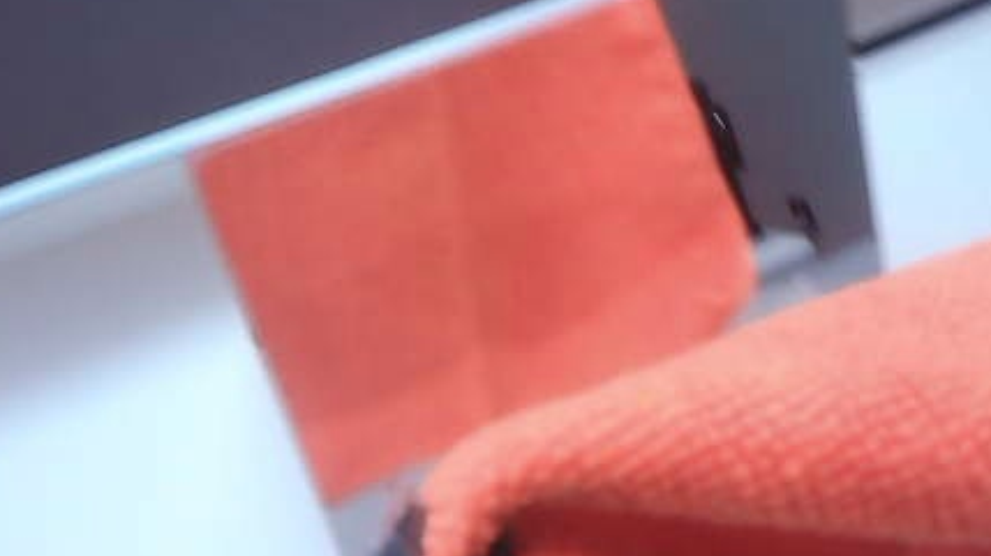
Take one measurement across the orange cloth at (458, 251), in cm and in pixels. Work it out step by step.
Physical size ≈ 13.2 cm
Endpoints: (258, 330), (712, 153)
Size in the image = √((712 − 258)² + (330 − 153)²) = 487 px
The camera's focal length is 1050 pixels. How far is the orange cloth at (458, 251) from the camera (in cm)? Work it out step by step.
Depth = focal length × physical size ÷ size in the image = 1050 × 13.2 ÷ 487 = 28.5 cm
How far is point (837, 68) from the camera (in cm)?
31.6
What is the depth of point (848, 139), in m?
0.33
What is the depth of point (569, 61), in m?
0.27
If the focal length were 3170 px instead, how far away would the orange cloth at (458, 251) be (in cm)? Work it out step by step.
Depth = focal length × physical size ÷ size in the image = 3170 × 13.2 ÷ 487 = 85.9 cm
